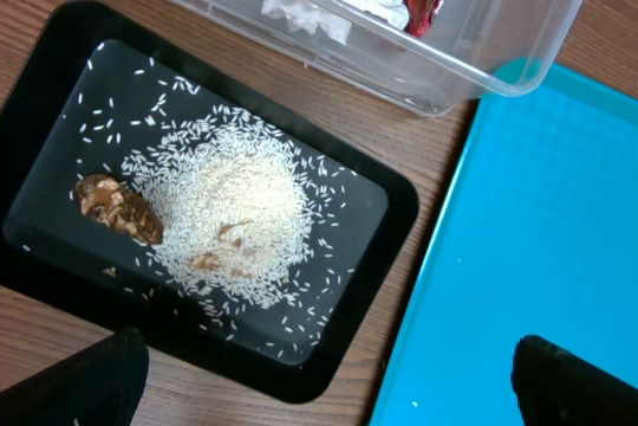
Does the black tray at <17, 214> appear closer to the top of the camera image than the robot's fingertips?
yes

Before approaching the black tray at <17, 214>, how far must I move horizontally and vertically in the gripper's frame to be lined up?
left 22.3 cm, down 4.7 cm

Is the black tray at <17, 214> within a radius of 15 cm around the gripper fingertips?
no

